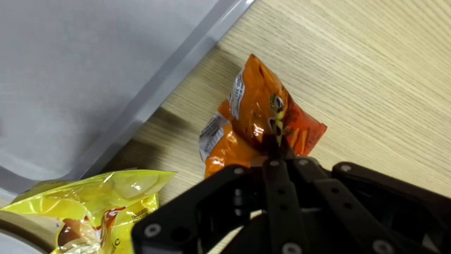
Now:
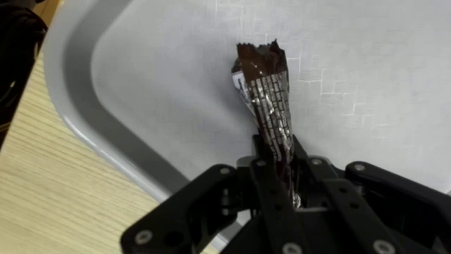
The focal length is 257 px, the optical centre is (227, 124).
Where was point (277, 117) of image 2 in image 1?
moved
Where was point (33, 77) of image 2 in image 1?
out of view
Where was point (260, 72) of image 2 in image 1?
moved
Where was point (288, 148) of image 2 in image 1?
moved
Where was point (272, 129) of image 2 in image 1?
moved
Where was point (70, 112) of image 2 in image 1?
out of view
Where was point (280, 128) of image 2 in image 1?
moved
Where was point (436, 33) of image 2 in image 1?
out of view
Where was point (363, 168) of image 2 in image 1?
on the gripper
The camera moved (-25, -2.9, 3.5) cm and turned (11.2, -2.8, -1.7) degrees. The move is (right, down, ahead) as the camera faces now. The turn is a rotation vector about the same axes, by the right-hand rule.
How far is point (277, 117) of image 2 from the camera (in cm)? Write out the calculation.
In image 1: it moved, so can't triangulate
Depth by eye ≈ 14.0 cm
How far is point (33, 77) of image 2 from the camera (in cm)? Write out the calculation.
In image 1: out of view, so can't triangulate
Depth by eye ≈ 17.0 cm
